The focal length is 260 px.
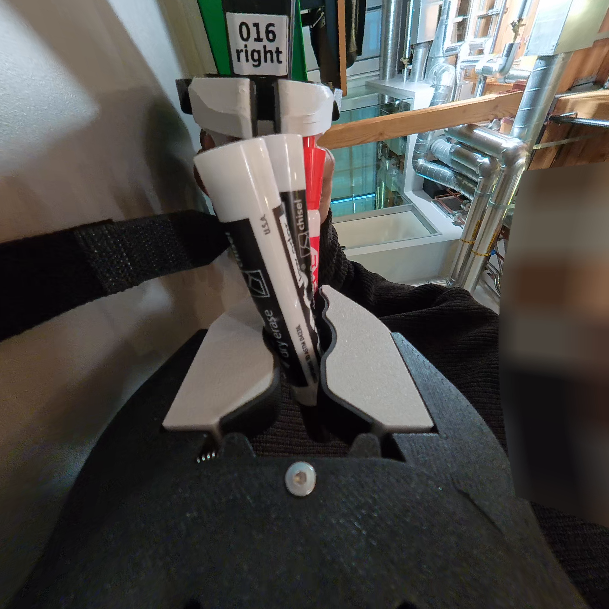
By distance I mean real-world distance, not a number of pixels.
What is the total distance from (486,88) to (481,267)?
2123mm

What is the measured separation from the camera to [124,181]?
119 mm

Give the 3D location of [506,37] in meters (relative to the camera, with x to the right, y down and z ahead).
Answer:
(2.109, -2.792, 2.669)

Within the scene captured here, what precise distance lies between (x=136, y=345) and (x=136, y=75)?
0.148 meters

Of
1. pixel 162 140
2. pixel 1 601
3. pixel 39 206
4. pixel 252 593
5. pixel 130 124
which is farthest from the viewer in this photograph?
pixel 162 140

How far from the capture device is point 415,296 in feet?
1.268

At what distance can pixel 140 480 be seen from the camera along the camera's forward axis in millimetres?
53

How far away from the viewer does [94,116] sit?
0.106 m

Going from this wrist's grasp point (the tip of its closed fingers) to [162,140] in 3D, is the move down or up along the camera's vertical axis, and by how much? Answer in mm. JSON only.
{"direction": "up", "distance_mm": 92}

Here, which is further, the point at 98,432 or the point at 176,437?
the point at 98,432

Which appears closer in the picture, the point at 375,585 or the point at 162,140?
the point at 375,585

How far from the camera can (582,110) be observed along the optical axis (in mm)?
2027

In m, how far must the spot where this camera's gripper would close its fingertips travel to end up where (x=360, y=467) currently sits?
0.103

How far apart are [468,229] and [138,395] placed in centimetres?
331.1

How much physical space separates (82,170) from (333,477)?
0.433 ft

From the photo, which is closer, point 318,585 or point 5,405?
point 318,585

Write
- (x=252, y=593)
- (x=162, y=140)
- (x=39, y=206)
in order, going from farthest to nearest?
(x=162, y=140)
(x=39, y=206)
(x=252, y=593)

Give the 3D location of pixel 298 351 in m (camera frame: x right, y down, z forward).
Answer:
(-0.002, 0.016, 0.089)

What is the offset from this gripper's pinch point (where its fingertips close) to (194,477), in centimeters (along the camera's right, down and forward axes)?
(-2.0, 4.3, -9.5)

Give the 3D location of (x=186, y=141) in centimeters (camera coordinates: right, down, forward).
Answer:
(-8.8, -12.2, 19.1)

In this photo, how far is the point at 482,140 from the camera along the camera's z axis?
2.332 m

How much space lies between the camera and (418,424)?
6.4 cm

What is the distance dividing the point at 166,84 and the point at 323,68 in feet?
6.249

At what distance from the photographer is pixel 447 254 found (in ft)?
10.574

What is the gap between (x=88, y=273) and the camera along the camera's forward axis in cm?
7.7

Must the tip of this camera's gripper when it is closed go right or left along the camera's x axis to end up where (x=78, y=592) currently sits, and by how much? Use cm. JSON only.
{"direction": "left", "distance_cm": 3.2}

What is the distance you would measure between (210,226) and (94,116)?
0.073 meters
